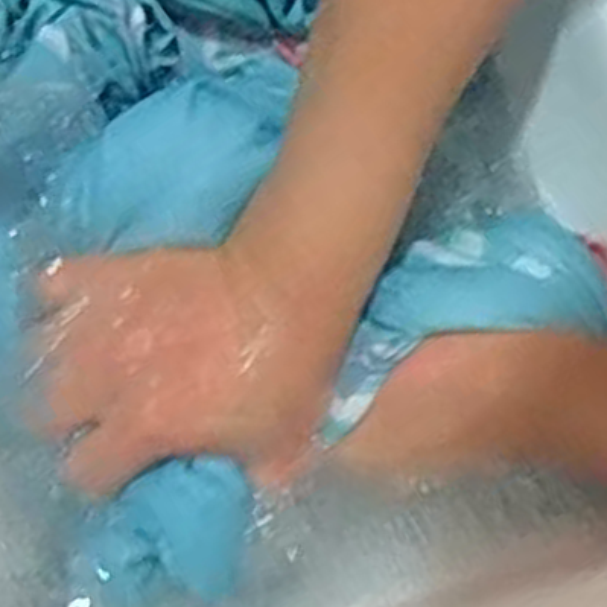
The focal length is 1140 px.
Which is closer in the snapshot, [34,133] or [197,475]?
[197,475]

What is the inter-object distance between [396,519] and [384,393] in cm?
4.8

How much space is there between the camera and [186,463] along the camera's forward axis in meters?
0.43

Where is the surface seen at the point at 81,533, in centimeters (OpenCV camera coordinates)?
(-8.4, 8.6, 43.8)

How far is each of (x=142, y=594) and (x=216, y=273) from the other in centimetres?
12.1

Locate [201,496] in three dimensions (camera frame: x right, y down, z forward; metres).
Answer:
(-0.038, 0.070, 0.424)

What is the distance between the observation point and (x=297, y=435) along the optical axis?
1.476 ft

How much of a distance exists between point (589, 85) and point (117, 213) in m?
0.20

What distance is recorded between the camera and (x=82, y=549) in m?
0.44

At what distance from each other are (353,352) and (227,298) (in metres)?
0.06

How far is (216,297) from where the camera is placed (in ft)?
1.39

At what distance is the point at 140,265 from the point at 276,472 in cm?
9.4

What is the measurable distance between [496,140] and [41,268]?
0.21 metres

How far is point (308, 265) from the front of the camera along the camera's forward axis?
1.395 feet

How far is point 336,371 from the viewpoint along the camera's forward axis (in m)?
0.45

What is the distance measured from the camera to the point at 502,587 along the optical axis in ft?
1.40

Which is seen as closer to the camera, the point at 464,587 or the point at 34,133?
the point at 464,587

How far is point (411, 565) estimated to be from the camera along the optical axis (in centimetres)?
44.8

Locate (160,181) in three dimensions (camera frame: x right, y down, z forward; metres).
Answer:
(-0.058, -0.049, 0.457)

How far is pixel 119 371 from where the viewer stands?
426 millimetres
